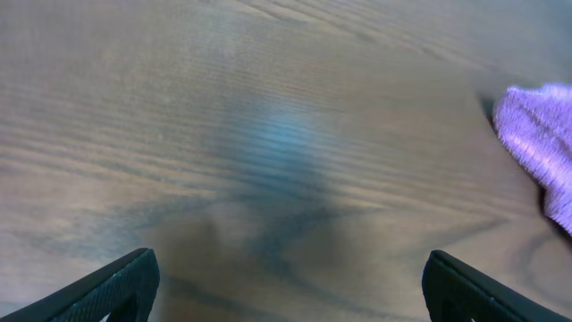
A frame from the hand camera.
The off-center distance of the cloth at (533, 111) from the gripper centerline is 0.237m to the right.
